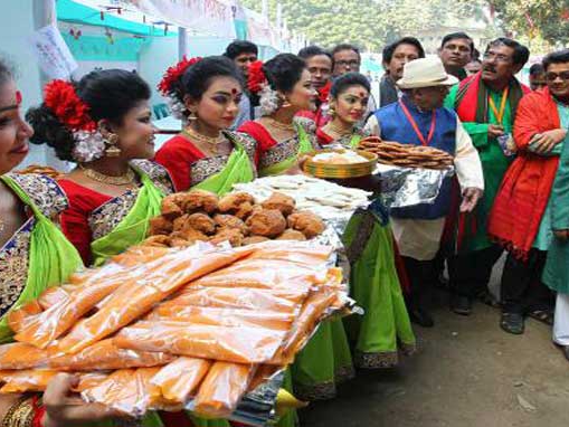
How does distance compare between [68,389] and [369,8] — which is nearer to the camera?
[68,389]

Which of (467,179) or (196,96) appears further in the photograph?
(467,179)

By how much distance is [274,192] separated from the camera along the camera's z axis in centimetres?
204

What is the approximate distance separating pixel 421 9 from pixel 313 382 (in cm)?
6908

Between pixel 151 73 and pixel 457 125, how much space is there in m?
4.05

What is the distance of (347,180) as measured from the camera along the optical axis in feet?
8.19

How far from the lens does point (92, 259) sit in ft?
5.94

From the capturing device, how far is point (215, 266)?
1.23 metres

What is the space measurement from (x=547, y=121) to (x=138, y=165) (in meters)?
2.86

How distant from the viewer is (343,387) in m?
3.08

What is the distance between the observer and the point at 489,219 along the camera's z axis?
3975mm

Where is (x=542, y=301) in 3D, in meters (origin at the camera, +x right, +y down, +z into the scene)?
(2.05, 0.70, 4.11)

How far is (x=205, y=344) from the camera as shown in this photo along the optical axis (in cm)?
96

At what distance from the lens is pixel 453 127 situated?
11.7 feet

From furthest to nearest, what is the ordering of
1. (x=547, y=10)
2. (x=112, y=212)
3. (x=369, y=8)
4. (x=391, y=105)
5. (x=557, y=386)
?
(x=369, y=8), (x=547, y=10), (x=391, y=105), (x=557, y=386), (x=112, y=212)

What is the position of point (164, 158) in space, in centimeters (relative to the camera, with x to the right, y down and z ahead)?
(-58, -27, 244)

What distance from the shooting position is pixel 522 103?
3.68 metres

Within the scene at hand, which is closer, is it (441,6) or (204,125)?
(204,125)

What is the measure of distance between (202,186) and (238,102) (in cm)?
52

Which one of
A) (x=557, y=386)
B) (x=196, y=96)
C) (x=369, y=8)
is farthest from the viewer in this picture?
(x=369, y=8)

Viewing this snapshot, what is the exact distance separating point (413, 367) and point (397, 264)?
0.67 m

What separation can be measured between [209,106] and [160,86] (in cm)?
42

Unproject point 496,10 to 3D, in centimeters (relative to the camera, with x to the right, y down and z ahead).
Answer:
(814, -779, 1975)
